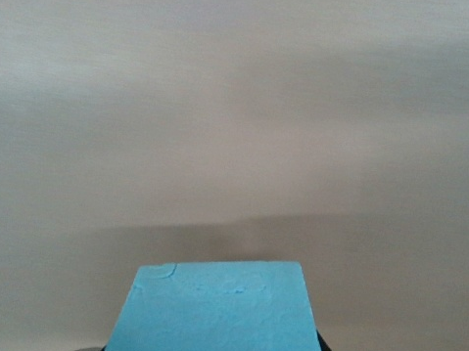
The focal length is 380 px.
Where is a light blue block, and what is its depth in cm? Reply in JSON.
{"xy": [214, 345], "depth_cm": 11.6}
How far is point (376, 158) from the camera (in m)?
0.194
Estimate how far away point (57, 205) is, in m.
0.204
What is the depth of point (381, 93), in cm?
18.4
